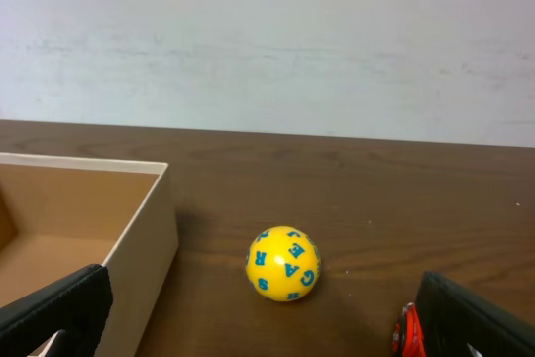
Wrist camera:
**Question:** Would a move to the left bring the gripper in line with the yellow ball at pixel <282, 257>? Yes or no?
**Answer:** no

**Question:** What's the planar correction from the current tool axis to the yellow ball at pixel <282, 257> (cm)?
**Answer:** right by 1.9, down by 9.5

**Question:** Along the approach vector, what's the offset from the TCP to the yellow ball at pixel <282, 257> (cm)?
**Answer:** 13.7

